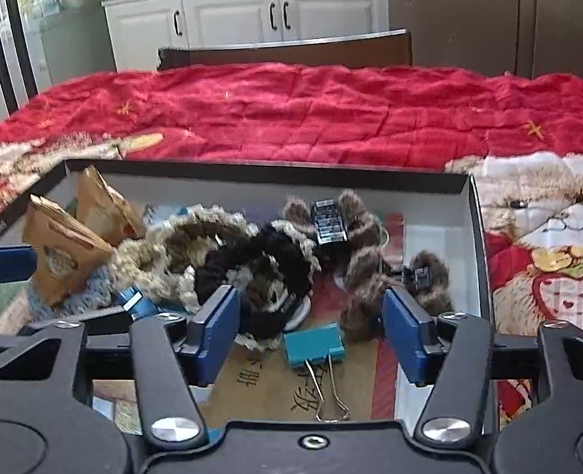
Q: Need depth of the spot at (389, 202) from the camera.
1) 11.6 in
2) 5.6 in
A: 1) 11.6 in
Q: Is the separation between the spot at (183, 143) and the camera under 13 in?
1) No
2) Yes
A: 1) No
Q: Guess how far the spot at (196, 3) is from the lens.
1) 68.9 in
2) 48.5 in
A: 1) 68.9 in
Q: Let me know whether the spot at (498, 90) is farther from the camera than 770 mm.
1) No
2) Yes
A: 1) No
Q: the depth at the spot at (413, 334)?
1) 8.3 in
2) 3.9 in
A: 2) 3.9 in
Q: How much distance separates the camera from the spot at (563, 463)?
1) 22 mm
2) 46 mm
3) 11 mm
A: 2) 46 mm
